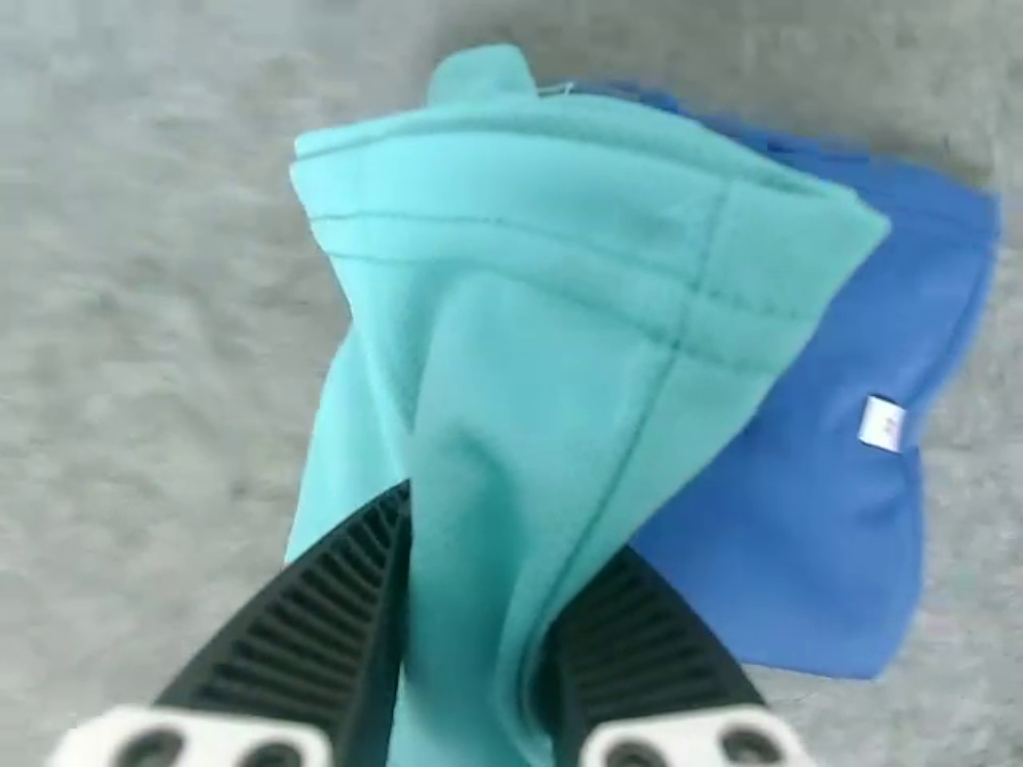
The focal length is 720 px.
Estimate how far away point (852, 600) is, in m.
0.225
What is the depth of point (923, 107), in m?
0.234
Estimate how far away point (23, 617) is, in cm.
24.4
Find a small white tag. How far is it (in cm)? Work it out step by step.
Pixel: (883, 416)
Opposite edges: (877, 447), (888, 401)
Size in the image = √((888 − 877)² + (447 − 401)²) = 47 px
True size ≈ 1.4 cm
Distance from the camera = focal length × true size / size in the image = 720 × 1.4 / 47 = 21.4 cm
